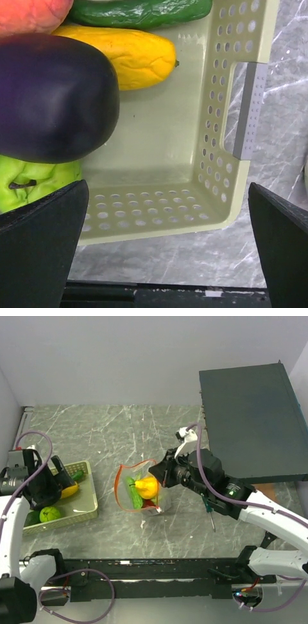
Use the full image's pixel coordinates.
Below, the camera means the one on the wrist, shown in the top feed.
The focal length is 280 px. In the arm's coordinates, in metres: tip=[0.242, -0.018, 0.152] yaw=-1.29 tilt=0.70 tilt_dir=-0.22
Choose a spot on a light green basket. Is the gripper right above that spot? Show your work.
Light green basket: pixel (213, 122)
Spot straight below the gripper: (120, 135)
Offset right in the image ≈ 0.086 m
Offset up in the image ≈ 0.014 m
Image right, in the arm's axes = (cos(yaw), sin(yaw)) = (cos(-1.29), sin(-1.29)) = (0.277, -0.961)
Image up, in the arm's axes = (-sin(yaw), cos(yaw)) = (0.961, 0.277)
Move = offset right × image right + offset up × image up = 0.086 × (0.277, -0.961) + 0.014 × (0.961, 0.277) = (0.037, -0.079) m
New position = tip + move = (0.242, -0.018) + (0.037, -0.079) = (0.279, -0.097) m
Length of the move = √(0.037² + (-0.079)²) = 0.087 m
Lined up (within 0.02 m)? 0.087 ≥ 0.02, so no
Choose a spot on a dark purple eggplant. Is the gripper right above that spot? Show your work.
Dark purple eggplant: pixel (17, 96)
Spot straight below the gripper: (120, 135)
Offset right in the image ≈ -0.070 m
Offset up in the image ≈ 0.047 m
Image right, in the arm's axes = (cos(yaw), sin(yaw)) = (cos(-1.29), sin(-1.29)) = (0.277, -0.961)
Image up, in the arm's axes = (-sin(yaw), cos(yaw)) = (0.961, 0.277)
Move = offset right × image right + offset up × image up = -0.070 × (0.277, -0.961) + 0.047 × (0.961, 0.277) = (0.026, 0.080) m
New position = tip + move = (0.242, -0.018) + (0.026, 0.080) = (0.268, 0.062) m
Length of the move = √(0.026² + 0.080²) = 0.084 m
Lined up (within 0.02 m)? 0.084 ≥ 0.02, so no
